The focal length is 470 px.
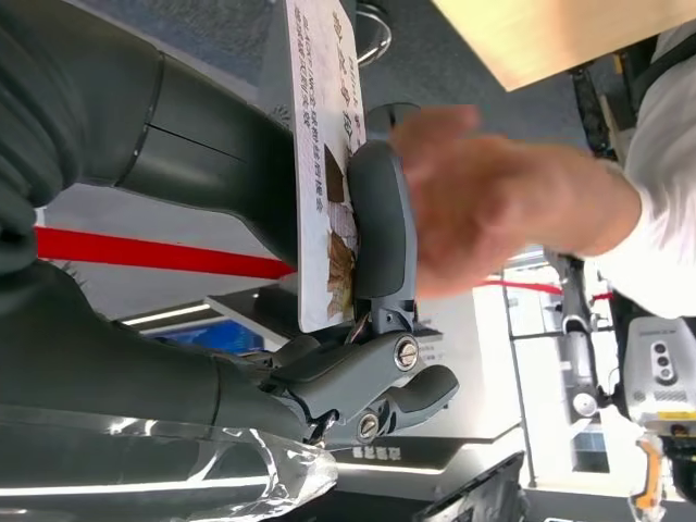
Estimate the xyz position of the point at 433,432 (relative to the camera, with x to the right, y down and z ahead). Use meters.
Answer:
(1.040, 2.077, 5.621)

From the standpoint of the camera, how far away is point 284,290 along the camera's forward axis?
41.82 inches

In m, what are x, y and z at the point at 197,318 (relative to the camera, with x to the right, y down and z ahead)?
(-2.345, 0.894, 7.361)

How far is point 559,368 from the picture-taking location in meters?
6.007

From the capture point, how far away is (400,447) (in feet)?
18.743

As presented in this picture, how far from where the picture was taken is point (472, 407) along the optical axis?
5.465m

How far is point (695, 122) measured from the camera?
0.684 m

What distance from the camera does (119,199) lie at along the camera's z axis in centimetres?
292.5

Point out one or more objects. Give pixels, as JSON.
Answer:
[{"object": "white printed ID card", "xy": [321, 163]}]

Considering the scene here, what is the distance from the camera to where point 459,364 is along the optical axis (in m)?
5.631

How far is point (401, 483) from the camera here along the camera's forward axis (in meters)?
5.584
